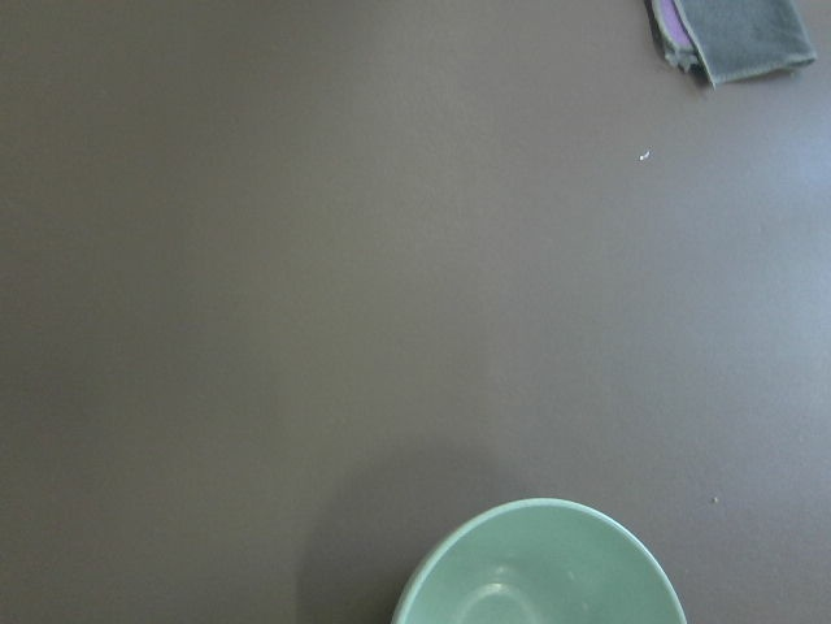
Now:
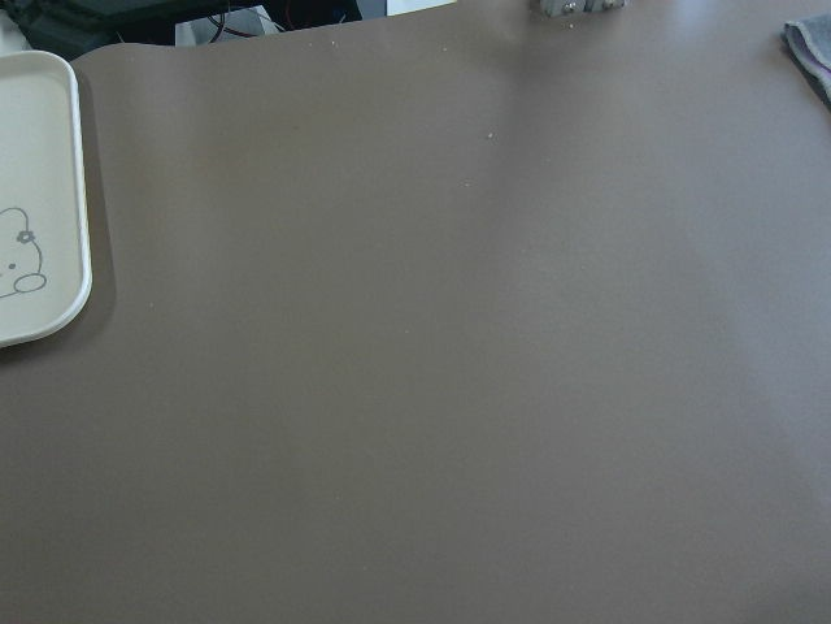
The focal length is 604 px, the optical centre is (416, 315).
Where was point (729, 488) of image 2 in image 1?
[403, 338]
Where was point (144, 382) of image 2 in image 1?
out of view
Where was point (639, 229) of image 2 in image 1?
[409, 69]
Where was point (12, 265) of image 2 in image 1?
out of view
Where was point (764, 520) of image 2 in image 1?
[426, 376]
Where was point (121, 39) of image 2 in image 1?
out of view
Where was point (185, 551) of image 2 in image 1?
out of view
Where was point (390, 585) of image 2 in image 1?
out of view
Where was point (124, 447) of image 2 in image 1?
out of view
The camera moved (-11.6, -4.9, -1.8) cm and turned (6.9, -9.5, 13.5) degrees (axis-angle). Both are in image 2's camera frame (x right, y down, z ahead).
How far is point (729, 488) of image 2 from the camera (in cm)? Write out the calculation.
Same point in image 1: (403, 338)
Lens distortion: small
Corrected for the turn = (403, 338) rotated by (-6.9, 9.5, -13.5) degrees = (518, 402)
Shift in x = 518 − 729 = -211 px
Pixels from centre = 518 − 416 = 102 px
Depth = (focal length × move right − pixels from centre × move ahead) ÷ shift = (604 × (-11.6) − 102 × (-1.8)) ÷ (-211) = (-7006.4 − (-183.6)) ÷ (-211) = -6822.8 ÷ (-211) = 32.3 cm
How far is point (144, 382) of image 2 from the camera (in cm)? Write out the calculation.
Same point in image 1: out of view, so can't triangulate
Estimated depth ≈ 33.6 cm
